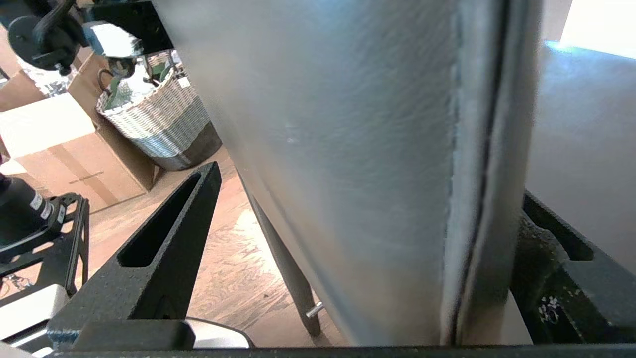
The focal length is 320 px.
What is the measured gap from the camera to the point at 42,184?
104.4 centimetres

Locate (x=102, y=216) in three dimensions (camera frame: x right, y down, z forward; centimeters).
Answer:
(-80.4, 13.4, 117.7)

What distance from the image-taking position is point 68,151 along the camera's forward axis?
1001 mm

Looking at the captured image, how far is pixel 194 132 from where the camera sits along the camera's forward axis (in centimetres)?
130.9

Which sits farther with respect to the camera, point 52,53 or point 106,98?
point 106,98

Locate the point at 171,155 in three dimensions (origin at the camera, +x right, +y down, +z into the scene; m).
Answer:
(-0.566, -0.094, 1.226)

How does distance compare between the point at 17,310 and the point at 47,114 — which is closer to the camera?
the point at 17,310

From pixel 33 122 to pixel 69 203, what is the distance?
2.086 feet

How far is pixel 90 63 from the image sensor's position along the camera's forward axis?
105.6 centimetres

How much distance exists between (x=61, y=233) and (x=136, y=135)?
2.172ft

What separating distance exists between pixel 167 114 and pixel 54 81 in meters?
0.342

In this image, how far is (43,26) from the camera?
371 millimetres

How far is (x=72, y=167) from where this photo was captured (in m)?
1.036

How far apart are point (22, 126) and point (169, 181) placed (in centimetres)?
45.8

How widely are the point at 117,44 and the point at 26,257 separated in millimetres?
410

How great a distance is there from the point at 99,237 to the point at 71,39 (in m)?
0.906

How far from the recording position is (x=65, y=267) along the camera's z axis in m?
0.461

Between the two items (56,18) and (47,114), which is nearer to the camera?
(56,18)

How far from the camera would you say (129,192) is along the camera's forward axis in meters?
1.171

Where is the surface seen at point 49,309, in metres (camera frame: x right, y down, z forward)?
(-0.334, 0.161, 0.393)

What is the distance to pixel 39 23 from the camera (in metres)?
0.373
